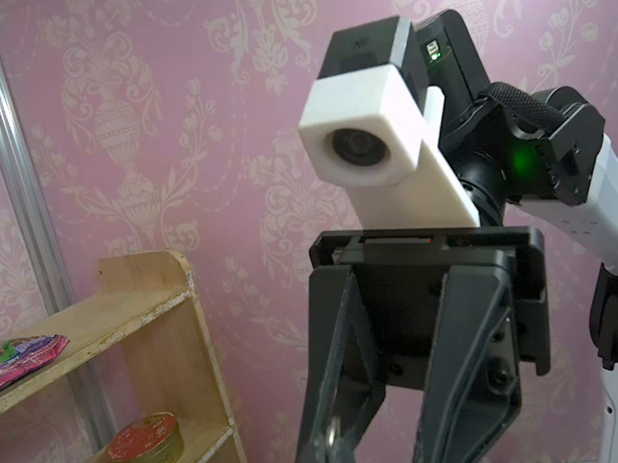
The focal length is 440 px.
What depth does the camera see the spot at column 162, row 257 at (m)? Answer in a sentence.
From the lens, the spot at column 162, row 257 is about 0.648 m away.
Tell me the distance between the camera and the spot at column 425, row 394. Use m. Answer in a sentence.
The spot at column 425, row 394 has a depth from the camera of 0.142 m.
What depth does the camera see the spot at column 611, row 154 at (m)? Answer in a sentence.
The estimated depth of the spot at column 611, row 154 from the camera is 0.288 m.
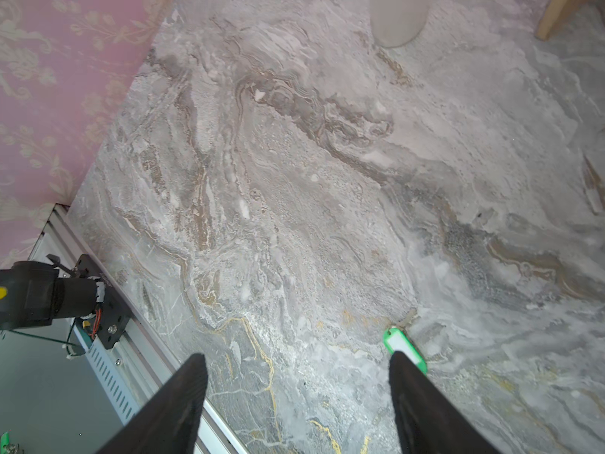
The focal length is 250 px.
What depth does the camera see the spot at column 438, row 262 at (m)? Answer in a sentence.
From the lens, the spot at column 438, row 262 is about 0.264 m away.
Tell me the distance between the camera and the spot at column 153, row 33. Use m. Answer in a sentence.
The spot at column 153, row 33 has a depth from the camera of 0.625 m.
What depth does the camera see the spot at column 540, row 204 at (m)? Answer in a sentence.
The estimated depth of the spot at column 540, row 204 from the camera is 0.241 m.
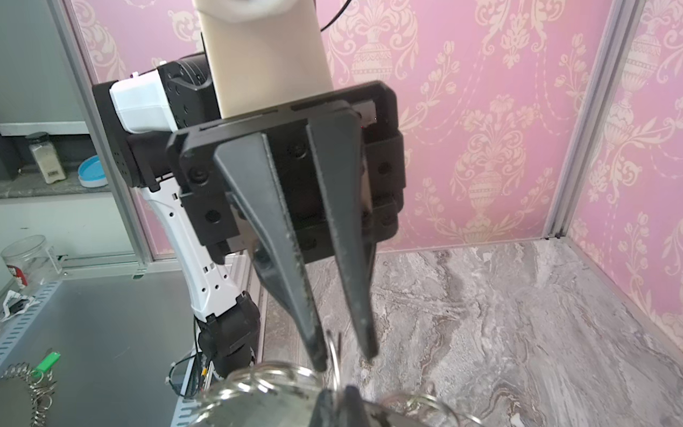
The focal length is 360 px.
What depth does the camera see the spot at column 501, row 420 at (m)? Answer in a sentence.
From the lens, the spot at column 501, row 420 is about 0.556 m away.
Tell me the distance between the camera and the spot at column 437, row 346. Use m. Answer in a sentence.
The spot at column 437, row 346 has a depth from the camera of 0.660 m.
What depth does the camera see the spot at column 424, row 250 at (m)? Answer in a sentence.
The estimated depth of the spot at column 424, row 250 from the camera is 0.870 m.
